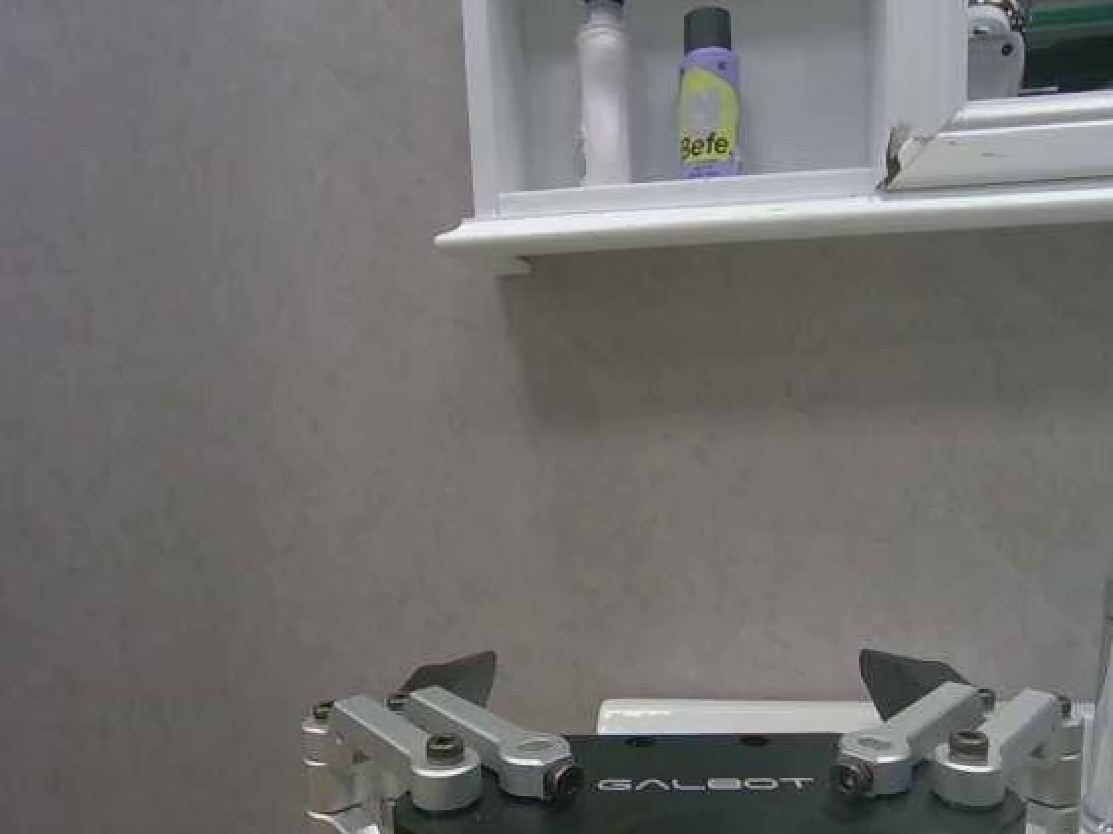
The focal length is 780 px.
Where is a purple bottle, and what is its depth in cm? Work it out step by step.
Pixel: (708, 108)
Endpoints: (680, 92), (740, 92)
Span in the image = 740 - 680 = 60 px
Physical span ≈ 4.1 cm
Distance from the camera = focal length × physical span / span in the image = 780 × 4.1 / 60 = 53.3 cm
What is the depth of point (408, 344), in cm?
66.9
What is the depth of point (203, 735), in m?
0.750
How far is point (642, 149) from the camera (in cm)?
61.7
